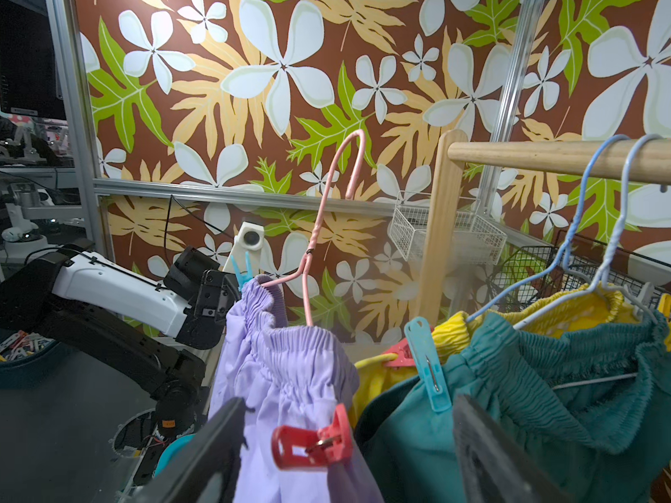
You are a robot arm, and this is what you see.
Behind the spot at pixel (240, 234), at a greater camera distance, sits the spot at pixel (149, 122), by 254 mm.
Going straight from the spot at pixel (628, 289) to the spot at pixel (77, 51) covers 1106 mm.
In this photo, of the spot at pixel (77, 51) and the spot at pixel (628, 289), the one closer to the camera is the spot at pixel (628, 289).
